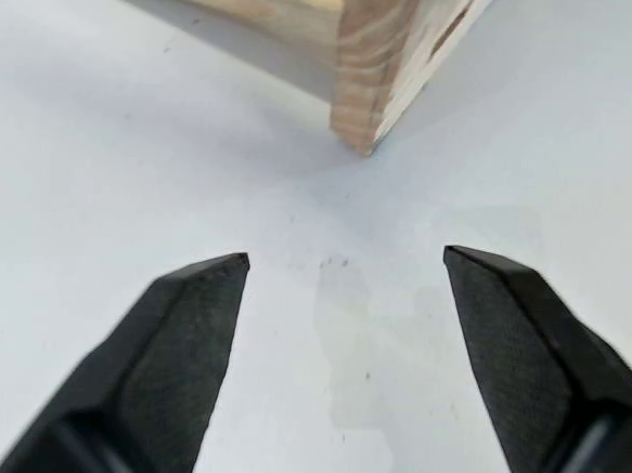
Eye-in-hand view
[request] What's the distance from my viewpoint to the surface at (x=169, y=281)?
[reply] 7.0 centimeters
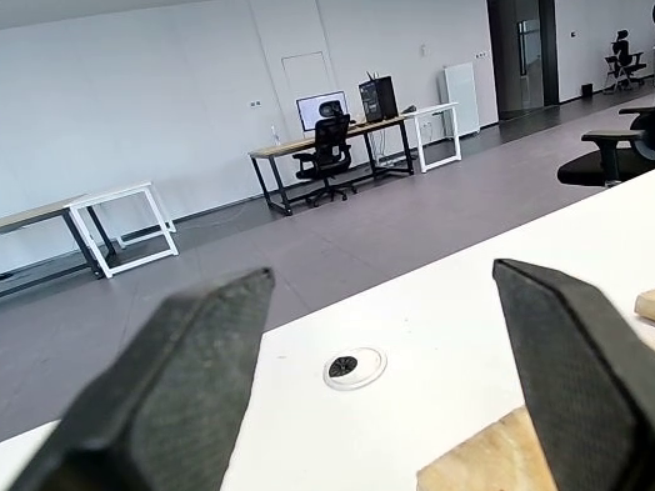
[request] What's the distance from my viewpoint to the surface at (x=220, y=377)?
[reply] 7.1 centimeters
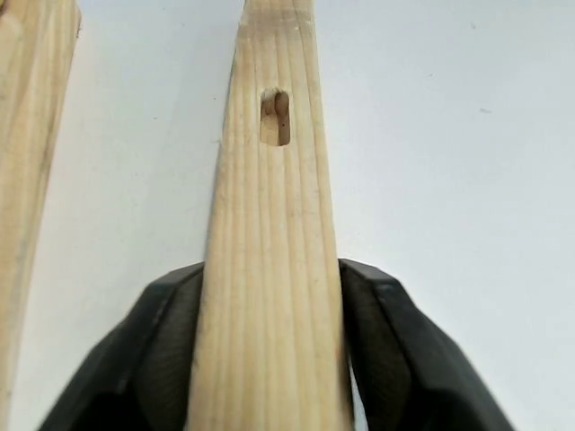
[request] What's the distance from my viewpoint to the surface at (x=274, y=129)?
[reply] 10.6 centimeters
